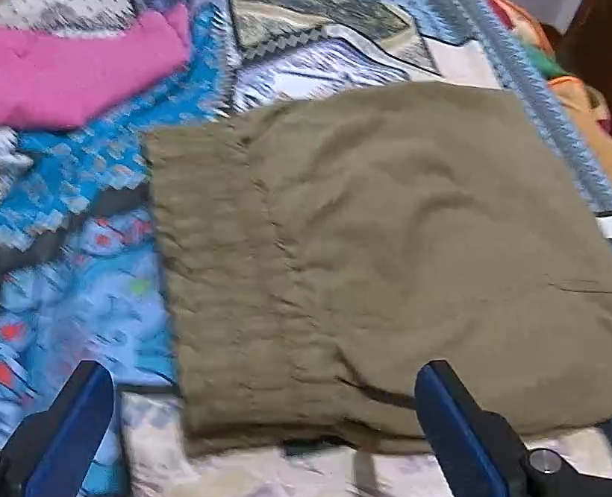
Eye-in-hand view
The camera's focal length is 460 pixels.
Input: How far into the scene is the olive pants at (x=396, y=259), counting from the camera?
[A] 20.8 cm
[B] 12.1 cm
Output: A
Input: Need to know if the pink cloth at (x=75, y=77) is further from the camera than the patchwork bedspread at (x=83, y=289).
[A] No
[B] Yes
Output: B
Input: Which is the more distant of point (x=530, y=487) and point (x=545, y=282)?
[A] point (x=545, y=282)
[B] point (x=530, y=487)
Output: A
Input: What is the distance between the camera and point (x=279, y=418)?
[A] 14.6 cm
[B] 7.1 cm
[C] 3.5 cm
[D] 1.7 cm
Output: A
